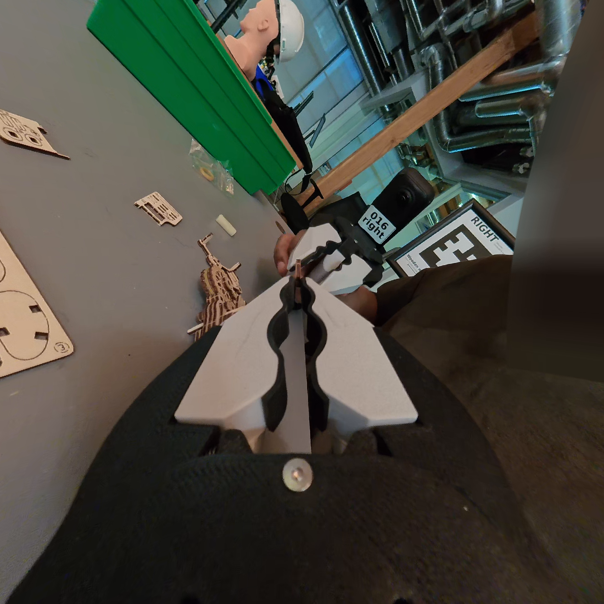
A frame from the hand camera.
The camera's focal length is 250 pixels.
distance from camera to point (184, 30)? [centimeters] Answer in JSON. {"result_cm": 29.0}
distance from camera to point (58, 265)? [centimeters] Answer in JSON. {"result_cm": 12.1}
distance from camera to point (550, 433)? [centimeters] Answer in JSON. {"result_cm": 19.1}
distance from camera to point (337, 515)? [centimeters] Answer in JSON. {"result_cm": 4.5}
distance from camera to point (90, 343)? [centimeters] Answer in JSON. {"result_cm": 11.5}
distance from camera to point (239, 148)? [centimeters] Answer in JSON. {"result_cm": 40.3}
